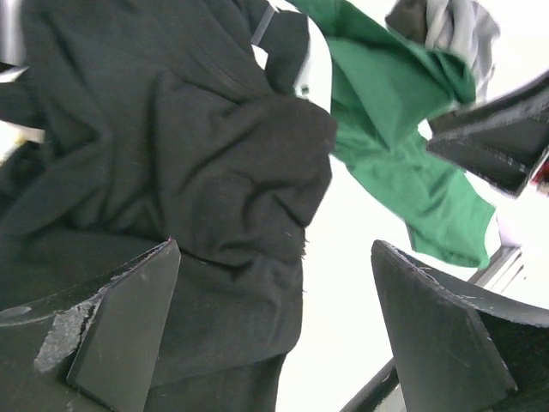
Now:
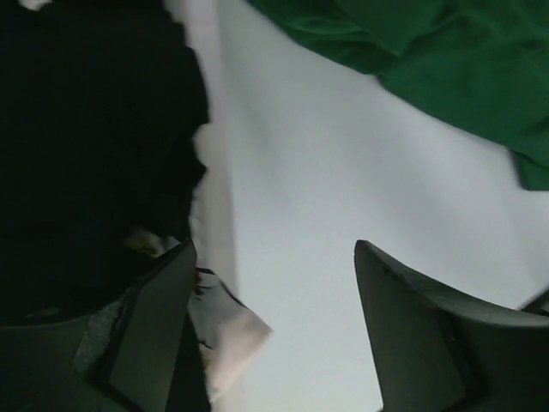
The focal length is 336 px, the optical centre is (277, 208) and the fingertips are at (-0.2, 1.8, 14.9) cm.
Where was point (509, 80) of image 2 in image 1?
[408, 184]
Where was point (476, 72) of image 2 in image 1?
[395, 176]
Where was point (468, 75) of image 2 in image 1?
[391, 177]
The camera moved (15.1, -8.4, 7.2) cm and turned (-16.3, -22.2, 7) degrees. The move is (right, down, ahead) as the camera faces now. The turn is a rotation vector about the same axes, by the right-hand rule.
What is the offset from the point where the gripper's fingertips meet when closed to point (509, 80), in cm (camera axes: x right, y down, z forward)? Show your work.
Same point in image 1: (408, 184)
Lens distortion: small
Without the rotation = (408, 184) rotated by (16.3, 22.2, -7) degrees = (605, 26)
Shift in x = 605 - 509 = 96 px
Pixels from centre = 605 - 277 = 328 px
Depth = (focal length · move right - pixels from centre · move ahead) / shift = (336 · 15.1 - 328 · 7.2) / 96 = (5073.6 - 2361.6) / 96 = 2712 / 96 = 28.2 cm
Right of the camera ≈ 19.7 cm
Down from the camera ≈ -10.9 cm
Offset = (right, down, depth) - fingertips = (19.7, -10.9, 28.2) - (-0.2, 1.8, 14.9) = (19.9, -12.7, 13.3) cm
Between the fingers? no
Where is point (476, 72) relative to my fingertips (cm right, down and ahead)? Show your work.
Same point in image 1: (395, 176)
Lens distortion: small
Without the rotation = (395, 176) rotated by (16.3, 22.2, -7) degrees = (583, 19)
Shift in x = 583 - 476 = 107 px
Pixels from centre = 583 - 277 = 306 px
Depth = (focal length · move right - pixels from centre · move ahead) / shift = (336 · 15.1 - 306 · 7.2) / 107 = (5073.6 - 2203.2) / 107 = 2870.4 / 107 = 26.8 cm
Right of the camera ≈ 16.1 cm
Down from the camera ≈ -11.0 cm
Offset = (right, down, depth) - fingertips = (16.1, -11.0, 26.8) - (-0.2, 1.8, 14.9) = (16.3, -12.8, 11.9) cm
Between the fingers? no
